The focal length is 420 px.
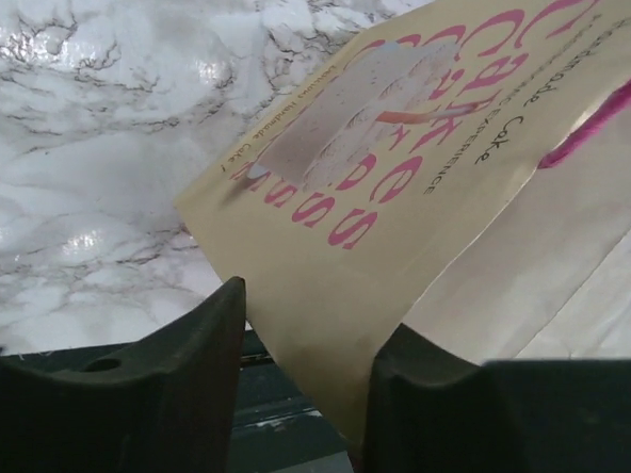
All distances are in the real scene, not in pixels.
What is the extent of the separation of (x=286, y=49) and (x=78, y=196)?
7.35 inches

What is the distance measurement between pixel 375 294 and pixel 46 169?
257 mm

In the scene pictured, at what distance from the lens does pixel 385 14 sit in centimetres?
35.0

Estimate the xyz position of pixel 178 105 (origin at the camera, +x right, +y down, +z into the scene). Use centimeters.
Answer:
(-9.8, -9.4, 29.7)

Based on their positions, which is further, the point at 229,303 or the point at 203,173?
the point at 203,173

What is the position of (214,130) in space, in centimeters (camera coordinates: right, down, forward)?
(-7.6, -8.0, 31.3)

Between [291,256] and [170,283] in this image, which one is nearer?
[291,256]

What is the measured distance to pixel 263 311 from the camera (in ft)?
0.45

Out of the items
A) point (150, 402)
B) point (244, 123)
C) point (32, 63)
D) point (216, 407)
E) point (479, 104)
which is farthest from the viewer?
point (244, 123)

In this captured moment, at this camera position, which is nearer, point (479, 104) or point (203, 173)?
point (479, 104)

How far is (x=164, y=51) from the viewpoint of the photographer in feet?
0.93

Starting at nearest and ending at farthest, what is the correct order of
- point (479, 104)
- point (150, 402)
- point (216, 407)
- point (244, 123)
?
point (150, 402) → point (216, 407) → point (479, 104) → point (244, 123)

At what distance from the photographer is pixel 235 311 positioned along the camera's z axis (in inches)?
4.87

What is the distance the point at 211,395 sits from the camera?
95 millimetres

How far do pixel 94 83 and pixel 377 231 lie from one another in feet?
0.78

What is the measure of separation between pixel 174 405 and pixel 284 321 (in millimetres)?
60

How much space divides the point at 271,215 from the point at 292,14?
0.21 m

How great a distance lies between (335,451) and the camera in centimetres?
45.4

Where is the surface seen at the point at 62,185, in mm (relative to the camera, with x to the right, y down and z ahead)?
(-171, -34, 277)

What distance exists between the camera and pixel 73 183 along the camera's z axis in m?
0.28

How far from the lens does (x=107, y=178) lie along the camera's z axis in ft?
0.94

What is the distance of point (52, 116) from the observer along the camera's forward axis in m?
0.27

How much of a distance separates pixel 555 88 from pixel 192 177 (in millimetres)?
254
